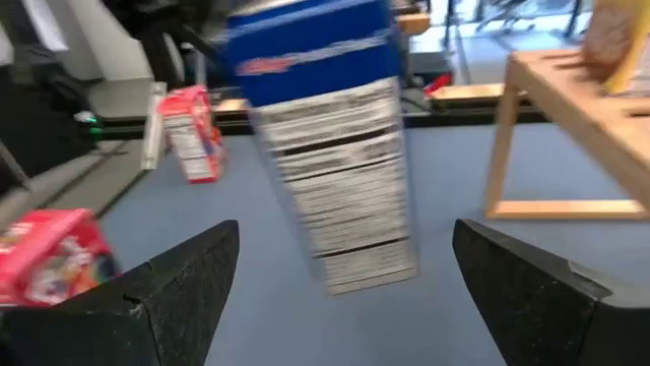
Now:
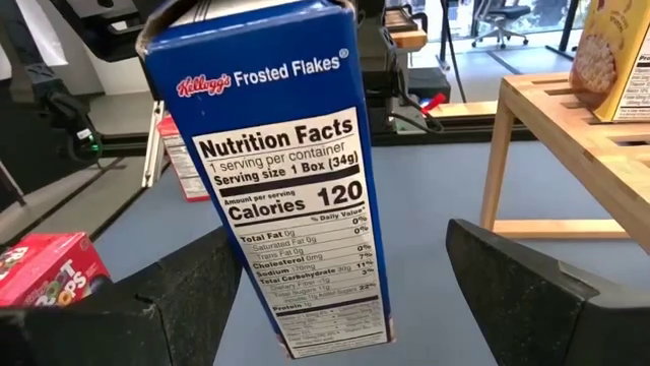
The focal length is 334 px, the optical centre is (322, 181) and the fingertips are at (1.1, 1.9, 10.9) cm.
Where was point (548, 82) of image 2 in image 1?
[559, 57]
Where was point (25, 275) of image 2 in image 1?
[29, 250]
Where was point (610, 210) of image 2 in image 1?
[620, 182]
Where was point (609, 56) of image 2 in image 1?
[624, 24]
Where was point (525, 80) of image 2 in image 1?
[535, 55]
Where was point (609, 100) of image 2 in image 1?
[622, 71]
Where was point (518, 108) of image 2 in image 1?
[527, 84]
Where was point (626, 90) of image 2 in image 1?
[638, 61]
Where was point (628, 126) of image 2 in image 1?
[638, 98]
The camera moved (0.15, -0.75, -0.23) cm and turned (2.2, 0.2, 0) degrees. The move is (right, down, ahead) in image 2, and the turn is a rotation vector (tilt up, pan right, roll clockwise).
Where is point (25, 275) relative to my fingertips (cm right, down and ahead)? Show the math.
In image 1: (29, 250)
Lens distortion: small
Corrected for the turn = (29, 250) rotated by (-2.2, -0.2, 0) degrees = (24, 264)
Shift in y = 264 - 275 = -11 px
Pixels from centre = 264 - 181 = 83 px
Depth = (focal length * move down - pixels from centre * move ahead) / shift = (334 * (-0.75) - 83 * (-0.23)) / (-11) = (-250.5 - (-19.09)) / (-11) = -231.41 / (-11) = 21.0 cm
Right of the camera: about -18.9 cm
Down from the camera: about 6.0 cm
From the fingertips = (right, down, depth) - fingertips = (-18.9, 6.0, 21.0) - (1.1, 1.9, 10.9) = (-20.0, 4.1, 10.1) cm
Would the fingertips close on that exact spot? no
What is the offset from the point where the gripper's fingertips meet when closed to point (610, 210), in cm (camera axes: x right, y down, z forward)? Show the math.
In image 1: (620, 182)
Lens distortion: small, but the point shifts too little to triangulate reliably
Depth: about 15.1 cm
Right of the camera: about 13.3 cm
Down from the camera: about 1.4 cm
From the fingertips = (right, down, depth) - fingertips = (13.3, 1.4, 15.1) - (1.1, 1.9, 10.9) = (12.2, -0.5, 4.2) cm
Would the fingertips close on that exact spot? no
